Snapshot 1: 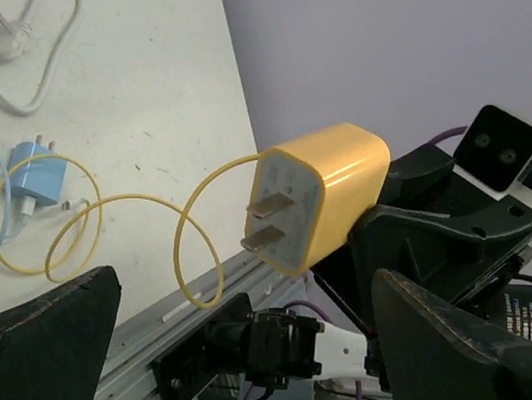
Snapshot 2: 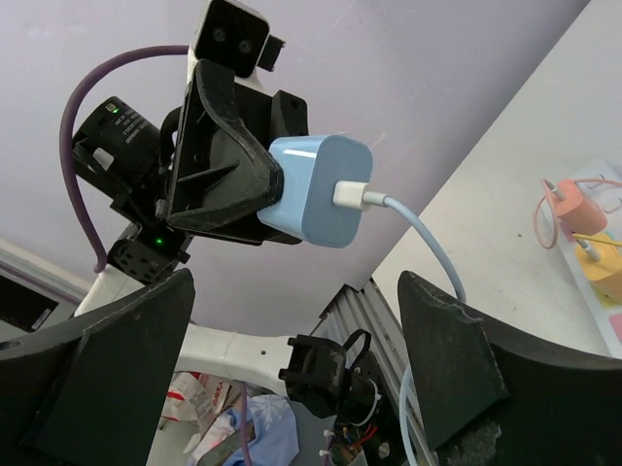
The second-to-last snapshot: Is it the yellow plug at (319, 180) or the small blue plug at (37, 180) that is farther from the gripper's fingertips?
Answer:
the small blue plug
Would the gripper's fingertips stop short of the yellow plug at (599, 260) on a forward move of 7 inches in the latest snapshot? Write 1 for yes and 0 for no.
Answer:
0
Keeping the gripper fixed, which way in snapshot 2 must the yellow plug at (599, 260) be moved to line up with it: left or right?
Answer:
left
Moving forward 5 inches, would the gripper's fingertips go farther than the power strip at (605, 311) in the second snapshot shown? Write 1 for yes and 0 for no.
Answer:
1
